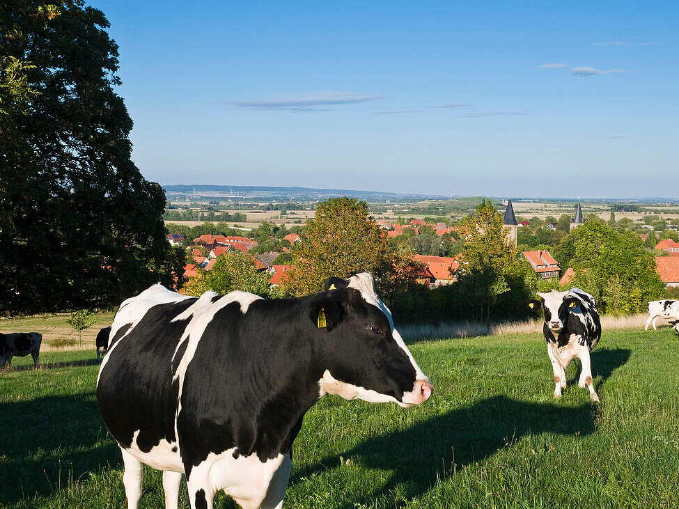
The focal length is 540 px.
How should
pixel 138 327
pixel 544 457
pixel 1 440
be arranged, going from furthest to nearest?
pixel 1 440
pixel 544 457
pixel 138 327

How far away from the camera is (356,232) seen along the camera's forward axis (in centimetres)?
4235

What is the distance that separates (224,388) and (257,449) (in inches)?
19.2

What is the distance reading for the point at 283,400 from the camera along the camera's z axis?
391 cm

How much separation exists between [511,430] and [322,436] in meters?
2.98

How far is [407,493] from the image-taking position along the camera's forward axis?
6031 mm

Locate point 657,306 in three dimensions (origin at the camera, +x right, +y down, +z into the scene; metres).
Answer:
(15.12, 2.46, 25.44)

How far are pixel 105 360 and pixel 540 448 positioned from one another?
5.68 meters

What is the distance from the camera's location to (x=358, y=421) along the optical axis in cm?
889

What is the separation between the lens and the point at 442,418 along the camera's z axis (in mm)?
9117

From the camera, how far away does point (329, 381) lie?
3.92 meters

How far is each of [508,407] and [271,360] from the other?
7202 mm

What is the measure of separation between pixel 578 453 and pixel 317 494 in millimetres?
3619

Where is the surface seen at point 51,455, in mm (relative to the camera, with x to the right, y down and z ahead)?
(-3926, 2751, 7543)

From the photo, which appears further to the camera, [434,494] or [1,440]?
[1,440]

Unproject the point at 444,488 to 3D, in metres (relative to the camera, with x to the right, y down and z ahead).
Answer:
(1.18, 2.62, 6.05)

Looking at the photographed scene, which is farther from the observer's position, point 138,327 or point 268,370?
point 138,327

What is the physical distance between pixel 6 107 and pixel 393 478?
1274 centimetres

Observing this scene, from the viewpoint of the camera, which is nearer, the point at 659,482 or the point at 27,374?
the point at 659,482

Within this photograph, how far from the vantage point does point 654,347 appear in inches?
728

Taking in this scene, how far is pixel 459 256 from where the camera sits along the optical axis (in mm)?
54514

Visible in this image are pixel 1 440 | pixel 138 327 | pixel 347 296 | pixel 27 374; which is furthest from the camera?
pixel 27 374

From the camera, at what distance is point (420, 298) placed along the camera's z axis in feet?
171
